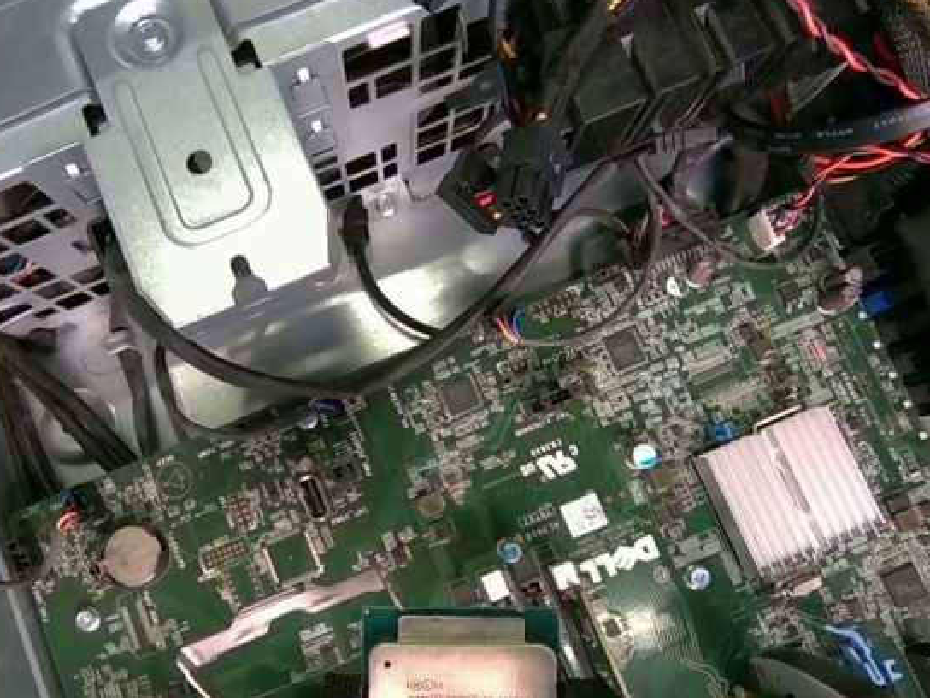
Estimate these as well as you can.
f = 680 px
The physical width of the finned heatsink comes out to 46 millimeters.
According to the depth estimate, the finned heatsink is 214 millimeters from the camera.
